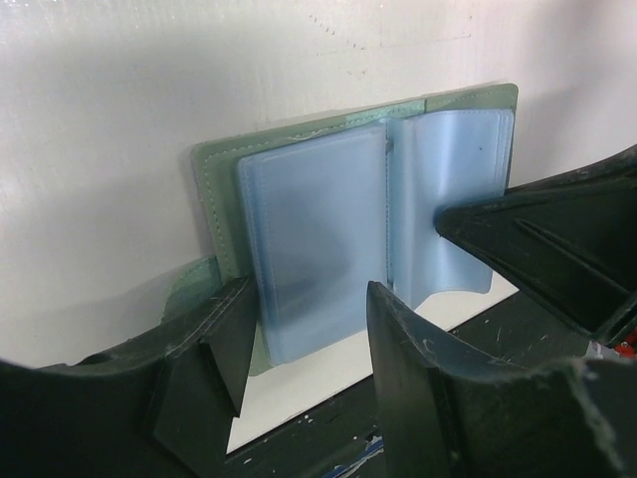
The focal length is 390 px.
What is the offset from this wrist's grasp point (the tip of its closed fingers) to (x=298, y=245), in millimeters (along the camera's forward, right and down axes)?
(1, -4, -14)

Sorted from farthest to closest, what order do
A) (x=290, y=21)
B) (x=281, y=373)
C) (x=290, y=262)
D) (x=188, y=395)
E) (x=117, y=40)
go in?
(x=281, y=373)
(x=290, y=262)
(x=290, y=21)
(x=117, y=40)
(x=188, y=395)

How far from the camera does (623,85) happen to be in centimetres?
24.4

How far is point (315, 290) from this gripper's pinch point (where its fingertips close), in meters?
0.014

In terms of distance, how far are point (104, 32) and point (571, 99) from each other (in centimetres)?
23.7

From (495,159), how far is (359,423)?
0.557 ft

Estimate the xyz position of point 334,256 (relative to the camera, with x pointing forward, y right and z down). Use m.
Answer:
(0.162, 0.006, 0.007)

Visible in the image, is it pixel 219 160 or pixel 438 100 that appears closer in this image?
pixel 219 160

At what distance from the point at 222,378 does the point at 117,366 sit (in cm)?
4.0

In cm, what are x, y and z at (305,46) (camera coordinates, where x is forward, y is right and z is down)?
(13.4, -0.5, -6.7)

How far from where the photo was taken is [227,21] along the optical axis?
0.120 m

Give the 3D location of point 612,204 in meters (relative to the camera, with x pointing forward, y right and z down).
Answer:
(0.143, 0.109, -0.013)

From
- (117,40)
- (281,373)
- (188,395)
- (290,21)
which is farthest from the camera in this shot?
(281,373)

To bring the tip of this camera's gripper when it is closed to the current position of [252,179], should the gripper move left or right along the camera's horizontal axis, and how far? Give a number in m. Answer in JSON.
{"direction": "left", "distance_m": 0.019}

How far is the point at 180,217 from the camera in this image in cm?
13.4

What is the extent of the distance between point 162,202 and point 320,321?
3.26 inches

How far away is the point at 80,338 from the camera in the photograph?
133 mm

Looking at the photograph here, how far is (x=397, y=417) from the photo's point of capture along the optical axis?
0.279ft

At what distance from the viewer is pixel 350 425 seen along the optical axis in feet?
0.761

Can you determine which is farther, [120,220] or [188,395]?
[120,220]

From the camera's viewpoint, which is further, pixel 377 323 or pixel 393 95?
pixel 393 95

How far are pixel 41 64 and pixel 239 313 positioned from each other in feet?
0.283

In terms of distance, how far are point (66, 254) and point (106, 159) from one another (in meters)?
0.033

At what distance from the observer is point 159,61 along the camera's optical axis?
115mm

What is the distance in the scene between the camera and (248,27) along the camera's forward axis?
12.3cm

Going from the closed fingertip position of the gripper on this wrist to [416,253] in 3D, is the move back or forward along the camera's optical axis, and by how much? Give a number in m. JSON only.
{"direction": "forward", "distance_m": 0.035}

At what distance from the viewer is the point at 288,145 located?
13.9cm
